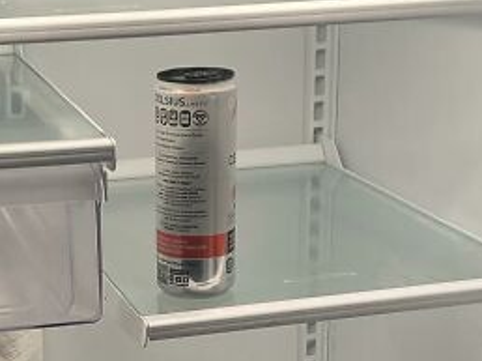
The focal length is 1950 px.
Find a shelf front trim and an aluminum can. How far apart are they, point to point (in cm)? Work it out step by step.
Shelf front trim: at (70, 28), depth ≈ 129.9 cm
Aluminum can: at (195, 180), depth ≈ 141.9 cm
Gap in the image plane ≈ 12.6 cm
Depth gap = 141.9 − 129.9 = 12.0 cm
Distance = √(gap in the image plane² + depth gap²) = √(12.6² + 12.0²) = 17.4 cm
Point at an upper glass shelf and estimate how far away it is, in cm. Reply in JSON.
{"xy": [47, 0], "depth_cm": 152.3}
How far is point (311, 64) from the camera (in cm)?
177.2
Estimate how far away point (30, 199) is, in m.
1.323
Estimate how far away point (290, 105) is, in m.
1.784
